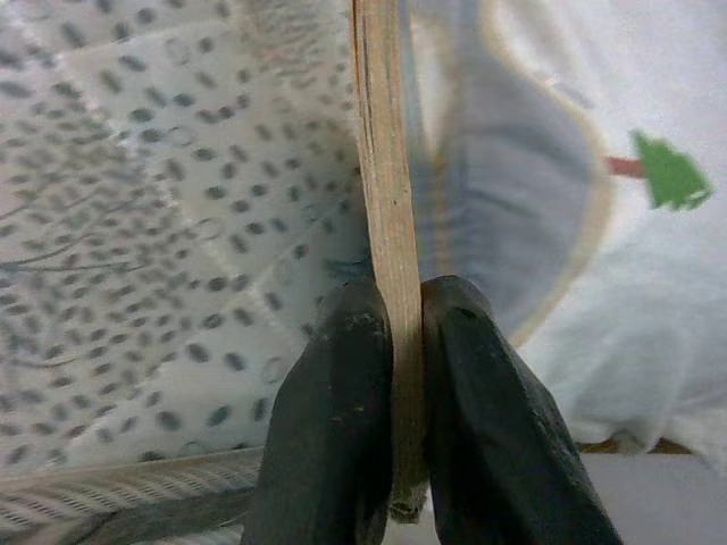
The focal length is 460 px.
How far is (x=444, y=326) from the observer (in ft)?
0.237

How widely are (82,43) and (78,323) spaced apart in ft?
0.291

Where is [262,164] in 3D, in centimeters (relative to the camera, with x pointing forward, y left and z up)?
(18.0, 4.0, 4.2)

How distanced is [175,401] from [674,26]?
0.255 metres

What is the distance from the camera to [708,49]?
20.5 centimetres

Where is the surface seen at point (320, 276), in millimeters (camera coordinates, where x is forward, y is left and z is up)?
(185, 18, -2)

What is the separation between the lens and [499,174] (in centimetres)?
23.8

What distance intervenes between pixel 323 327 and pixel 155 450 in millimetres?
85

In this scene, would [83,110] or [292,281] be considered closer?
[83,110]

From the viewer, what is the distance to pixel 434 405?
0.236 feet

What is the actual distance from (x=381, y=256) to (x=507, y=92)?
0.196 meters

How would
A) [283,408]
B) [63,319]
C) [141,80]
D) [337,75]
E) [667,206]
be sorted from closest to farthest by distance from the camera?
[283,408] < [63,319] < [141,80] < [667,206] < [337,75]

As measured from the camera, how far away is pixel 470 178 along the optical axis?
0.829 feet

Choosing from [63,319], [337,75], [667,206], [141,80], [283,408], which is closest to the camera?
[283,408]

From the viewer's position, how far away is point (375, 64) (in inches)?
3.51

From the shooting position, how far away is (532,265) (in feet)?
0.705

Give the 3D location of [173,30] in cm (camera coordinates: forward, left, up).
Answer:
(16.7, 7.0, 8.8)

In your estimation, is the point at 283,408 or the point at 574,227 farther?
the point at 574,227

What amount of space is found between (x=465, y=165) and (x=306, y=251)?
0.120 metres

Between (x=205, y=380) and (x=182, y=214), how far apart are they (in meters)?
0.055

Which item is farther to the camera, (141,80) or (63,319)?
(141,80)

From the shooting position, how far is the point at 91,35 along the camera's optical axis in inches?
5.77

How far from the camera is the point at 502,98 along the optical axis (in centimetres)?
24.2
